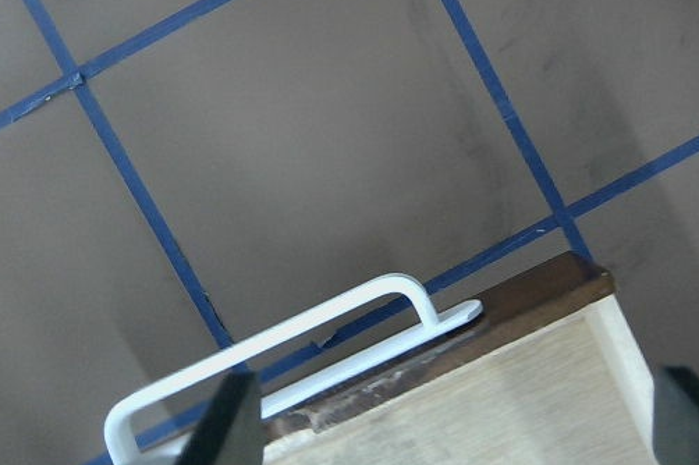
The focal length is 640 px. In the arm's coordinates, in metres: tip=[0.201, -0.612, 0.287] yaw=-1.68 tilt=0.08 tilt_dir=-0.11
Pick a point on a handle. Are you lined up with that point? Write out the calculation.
Handle: pixel (436, 323)
Where the gripper would land: (423, 225)
Gap right in the picture ≈ 0.003 m
Gap up in the picture ≈ -0.026 m
Picture right, in the arm's axes = (cos(yaw), sin(yaw)) = (cos(-1.68), sin(-1.68)) = (-0.109, -0.994)
Picture up, in the arm's axes = (-sin(yaw), cos(yaw)) = (0.994, -0.109)
Move = gap right · picture right + gap up · picture up = 0.003 · (-0.109, -0.994) + (-0.026) · (0.994, -0.109) = (-0.026, 0.000) m
Target = tip + move = (0.201, -0.612) + (-0.026, 0.000) = (0.175, -0.612) m
Length of the move = √((-0.026)² + 0.000²) = 0.026 m
Lined up (within 0.02 m)? 0.026 ≥ 0.02, so no
